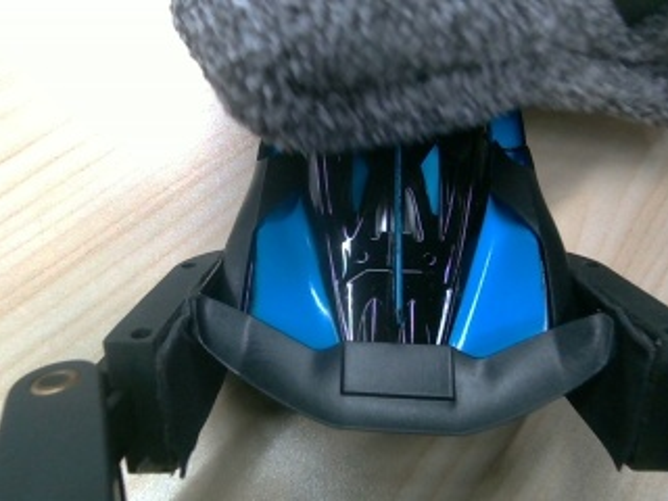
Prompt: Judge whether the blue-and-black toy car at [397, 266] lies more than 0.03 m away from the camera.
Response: yes

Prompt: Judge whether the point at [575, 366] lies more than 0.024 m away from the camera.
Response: yes

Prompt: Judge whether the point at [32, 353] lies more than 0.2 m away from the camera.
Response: no

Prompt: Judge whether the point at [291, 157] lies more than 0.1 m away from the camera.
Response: no

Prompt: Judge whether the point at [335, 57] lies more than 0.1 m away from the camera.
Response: no

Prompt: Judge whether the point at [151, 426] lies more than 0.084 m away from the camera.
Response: no

